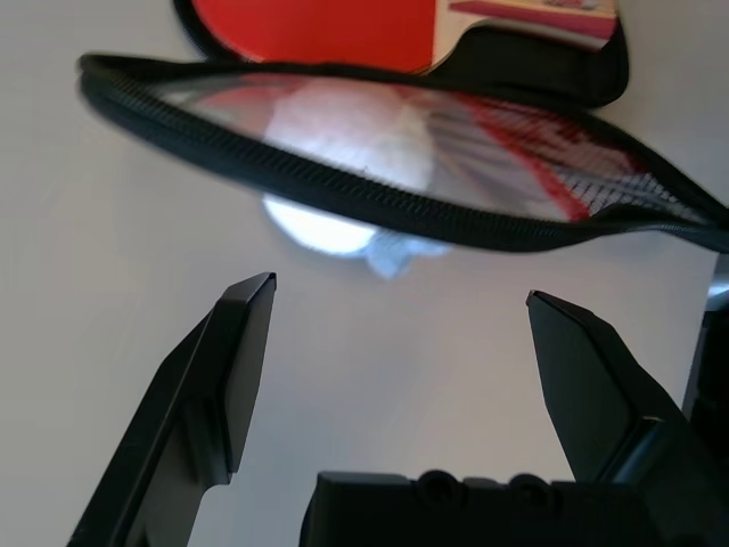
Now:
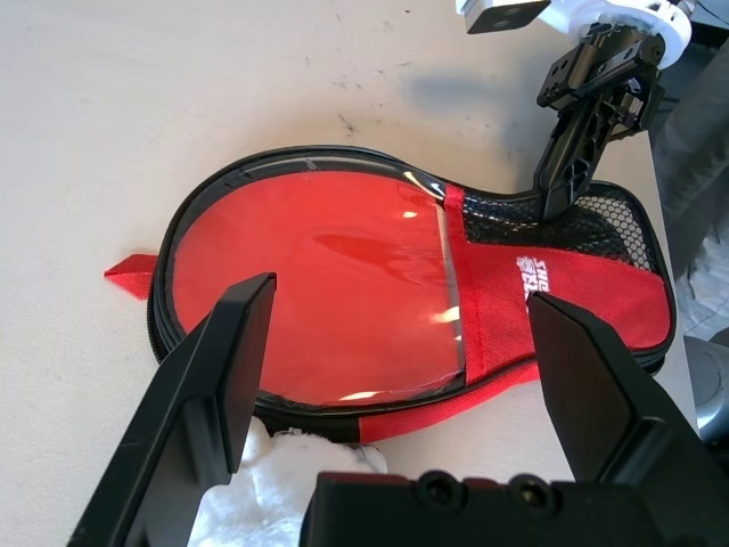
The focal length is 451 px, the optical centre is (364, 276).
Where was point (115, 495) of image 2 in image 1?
on the gripper
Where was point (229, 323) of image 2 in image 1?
on the gripper
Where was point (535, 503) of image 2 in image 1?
on the gripper
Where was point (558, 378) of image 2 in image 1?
on the gripper
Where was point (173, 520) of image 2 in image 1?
on the gripper
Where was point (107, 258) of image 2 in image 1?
out of view
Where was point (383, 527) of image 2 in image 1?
on the gripper
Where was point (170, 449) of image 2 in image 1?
on the gripper
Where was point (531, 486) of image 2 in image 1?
on the gripper
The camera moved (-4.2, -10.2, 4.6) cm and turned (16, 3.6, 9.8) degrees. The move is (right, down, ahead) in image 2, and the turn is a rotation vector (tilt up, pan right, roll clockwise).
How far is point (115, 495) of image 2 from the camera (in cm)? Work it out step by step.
Same point in image 1: it moves with the camera, so can't triangulate
Estimated depth ≈ 6.0 cm
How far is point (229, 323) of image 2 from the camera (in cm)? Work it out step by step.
Same point in image 1: it moves with the camera, so can't triangulate
Estimated depth ≈ 9.5 cm
